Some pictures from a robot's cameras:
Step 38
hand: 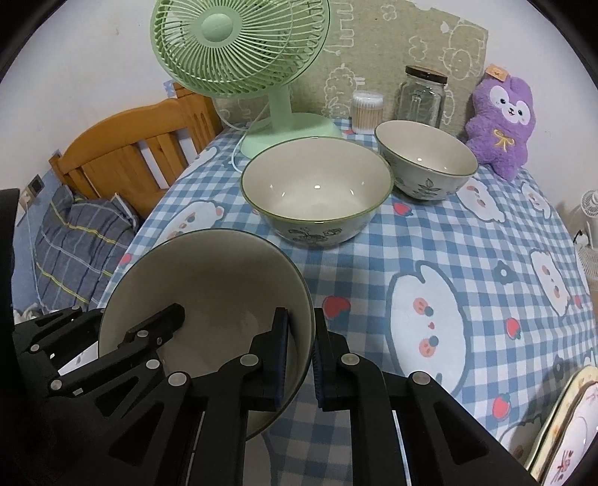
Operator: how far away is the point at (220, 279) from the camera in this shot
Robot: That's 150 mm.
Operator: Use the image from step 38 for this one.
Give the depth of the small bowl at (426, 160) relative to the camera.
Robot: About 242 mm from the camera.
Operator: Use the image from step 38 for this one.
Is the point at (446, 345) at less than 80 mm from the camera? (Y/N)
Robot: N.
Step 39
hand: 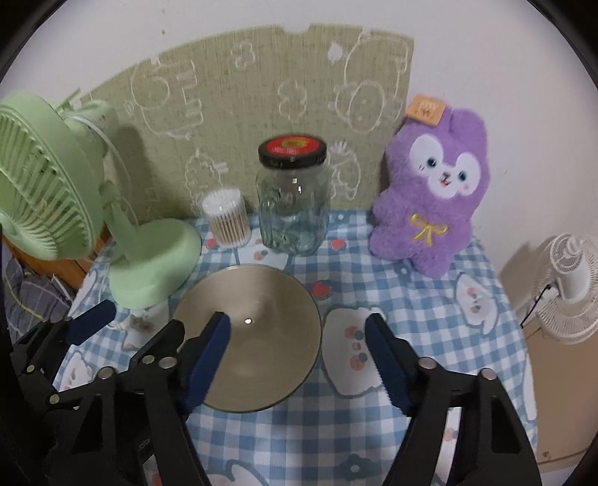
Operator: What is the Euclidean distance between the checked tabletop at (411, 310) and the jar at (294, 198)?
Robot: Around 182 mm.
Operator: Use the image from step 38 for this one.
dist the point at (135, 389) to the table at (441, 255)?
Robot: Looks like 254 mm.
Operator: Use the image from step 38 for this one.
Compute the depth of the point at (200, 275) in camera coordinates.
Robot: Its depth is about 149 mm.
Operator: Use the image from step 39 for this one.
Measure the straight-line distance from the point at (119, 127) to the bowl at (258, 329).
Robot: Just about 357 mm.
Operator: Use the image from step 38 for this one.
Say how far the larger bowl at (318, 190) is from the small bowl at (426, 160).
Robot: It comes to 156 mm.
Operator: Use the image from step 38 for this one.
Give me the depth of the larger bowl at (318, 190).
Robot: About 224 mm from the camera.
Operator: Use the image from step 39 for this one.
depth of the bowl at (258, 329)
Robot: The camera is 203 mm from the bowl at (258, 329).
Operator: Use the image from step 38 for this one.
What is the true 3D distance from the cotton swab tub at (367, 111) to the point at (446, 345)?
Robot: I get 353 mm.
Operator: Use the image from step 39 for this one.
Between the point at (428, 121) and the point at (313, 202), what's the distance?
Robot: approx 165 mm
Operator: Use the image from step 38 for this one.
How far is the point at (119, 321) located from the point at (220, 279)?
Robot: Estimated: 77 mm.
